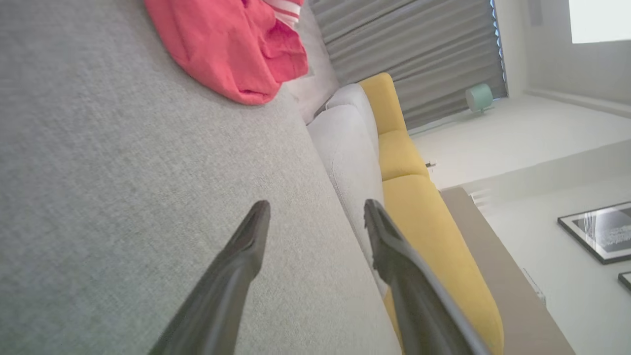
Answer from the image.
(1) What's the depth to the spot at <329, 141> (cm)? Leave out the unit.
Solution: 81
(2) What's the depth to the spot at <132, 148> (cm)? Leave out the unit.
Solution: 13
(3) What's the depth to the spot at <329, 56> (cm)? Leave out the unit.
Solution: 330
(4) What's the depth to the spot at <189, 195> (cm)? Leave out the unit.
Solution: 15
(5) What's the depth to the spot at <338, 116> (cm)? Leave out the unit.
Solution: 121
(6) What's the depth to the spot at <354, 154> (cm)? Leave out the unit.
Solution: 85
